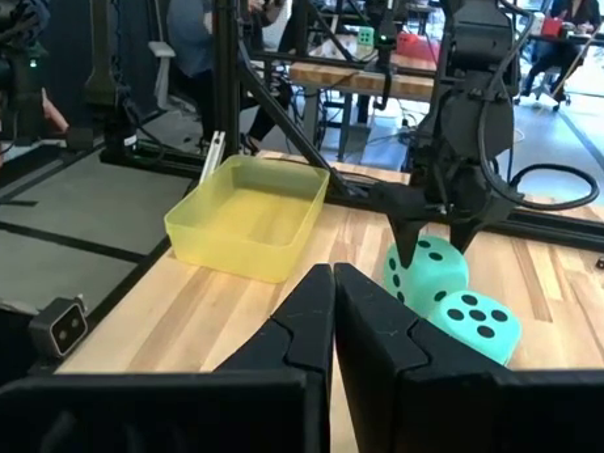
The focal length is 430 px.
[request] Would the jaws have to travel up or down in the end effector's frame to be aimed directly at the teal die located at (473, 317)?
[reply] down
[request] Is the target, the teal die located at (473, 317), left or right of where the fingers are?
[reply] right
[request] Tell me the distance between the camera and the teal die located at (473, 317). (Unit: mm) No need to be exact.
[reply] 435
